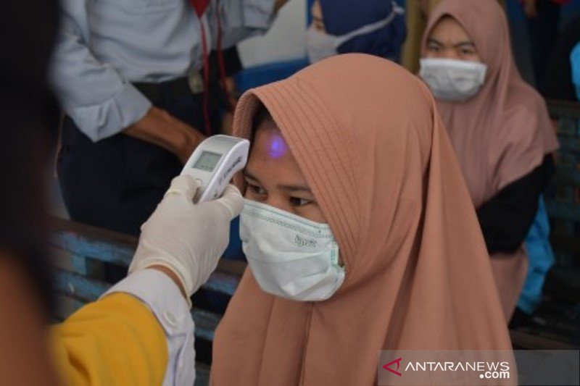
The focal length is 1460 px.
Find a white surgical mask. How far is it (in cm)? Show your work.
Location: (290, 253)
Edges: (241, 214), (336, 291)
Size in pixels = √((336 - 241)² + (291 - 214)²) = 122 px
Real size ≈ 12.8 cm
Depth = focal length × real size / size in pixels = 1460 × 12.8 / 122 = 153.2 cm
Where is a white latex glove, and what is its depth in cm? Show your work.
Location: (187, 233)
Edges: (130, 272), (229, 185)
Size in pixels = √((229 - 130)² + (272 - 185)²) = 132 px
Real size ≈ 12.9 cm
Depth = focal length × real size / size in pixels = 1460 × 12.9 / 132 = 142.7 cm
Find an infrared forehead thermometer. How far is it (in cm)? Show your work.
Location: (216, 164)
Edges: (193, 201), (237, 138)
Size in pixels = √((237 - 193)² + (201 - 138)²) = 77 px
Real size ≈ 7.9 cm
Depth = focal length × real size / size in pixels = 1460 × 7.9 / 77 = 149.8 cm
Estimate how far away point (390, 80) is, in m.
1.519
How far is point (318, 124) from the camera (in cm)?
148.1
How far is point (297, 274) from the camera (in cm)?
152.9
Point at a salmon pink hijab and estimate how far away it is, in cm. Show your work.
Location: (373, 233)
Edges: (350, 384), (385, 59)
Size in pixels = √((385 - 350)² + (384 - 59)²) = 327 px
Real size ≈ 33.9 cm
Depth = focal length × real size / size in pixels = 1460 × 33.9 / 327 = 151.4 cm
